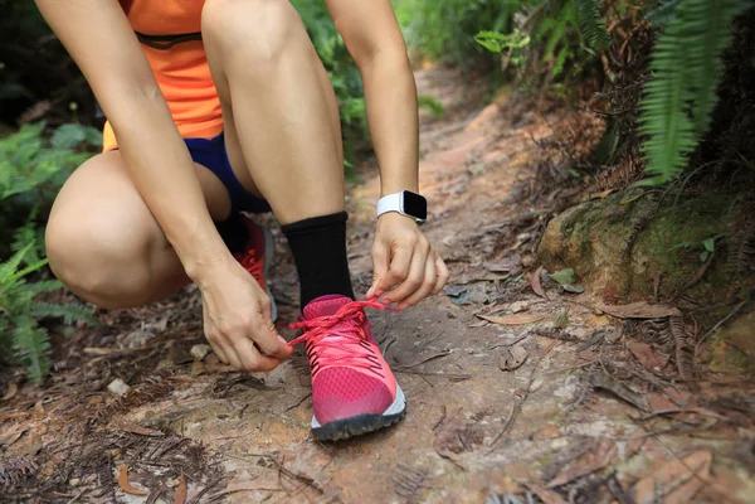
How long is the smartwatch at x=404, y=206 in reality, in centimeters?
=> 6.0 centimeters.
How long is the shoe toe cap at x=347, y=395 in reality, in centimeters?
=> 8.8 centimeters.
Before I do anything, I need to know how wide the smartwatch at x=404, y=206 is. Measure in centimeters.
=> 2.9 centimeters.
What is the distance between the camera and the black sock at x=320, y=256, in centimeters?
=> 94.9 centimeters.
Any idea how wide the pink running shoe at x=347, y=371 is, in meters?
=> 0.085 meters.
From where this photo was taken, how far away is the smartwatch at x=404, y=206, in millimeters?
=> 916 millimeters.
